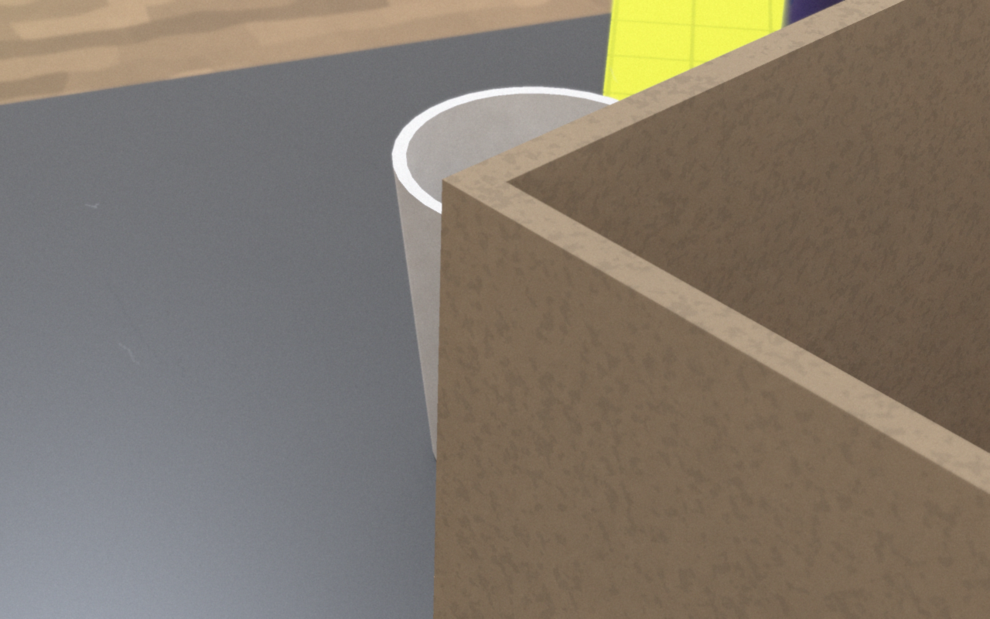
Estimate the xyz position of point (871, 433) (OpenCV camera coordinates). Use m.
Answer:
(0.043, 0.014, 0.250)

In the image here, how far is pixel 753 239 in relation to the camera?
13.48 inches

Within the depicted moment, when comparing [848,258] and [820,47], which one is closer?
[820,47]

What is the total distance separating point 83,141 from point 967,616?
1.435ft

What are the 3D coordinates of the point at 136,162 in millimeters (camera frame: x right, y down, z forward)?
(-104, -43, 633)

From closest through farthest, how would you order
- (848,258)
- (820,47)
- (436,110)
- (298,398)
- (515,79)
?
(820,47)
(848,258)
(436,110)
(298,398)
(515,79)

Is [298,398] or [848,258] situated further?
[298,398]

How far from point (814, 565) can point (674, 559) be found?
0.083 feet

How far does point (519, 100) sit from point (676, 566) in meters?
0.236

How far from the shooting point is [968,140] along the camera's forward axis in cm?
37.7

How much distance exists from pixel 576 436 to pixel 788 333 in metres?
0.081

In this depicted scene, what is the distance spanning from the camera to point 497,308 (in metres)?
0.294

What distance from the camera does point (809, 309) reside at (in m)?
0.364

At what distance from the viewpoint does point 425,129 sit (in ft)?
1.621

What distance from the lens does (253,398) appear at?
539mm

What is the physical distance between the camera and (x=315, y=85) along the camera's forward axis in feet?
2.216

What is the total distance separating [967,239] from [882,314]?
0.079 feet

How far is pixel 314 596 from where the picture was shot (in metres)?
0.479

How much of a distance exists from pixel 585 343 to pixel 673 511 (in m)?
0.024

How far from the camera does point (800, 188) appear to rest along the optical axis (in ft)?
1.134

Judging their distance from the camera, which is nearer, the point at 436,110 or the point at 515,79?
the point at 436,110

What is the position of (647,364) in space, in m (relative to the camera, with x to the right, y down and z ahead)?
(0.019, 0.007, 0.275)

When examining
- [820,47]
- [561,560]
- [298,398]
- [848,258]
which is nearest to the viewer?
[561,560]
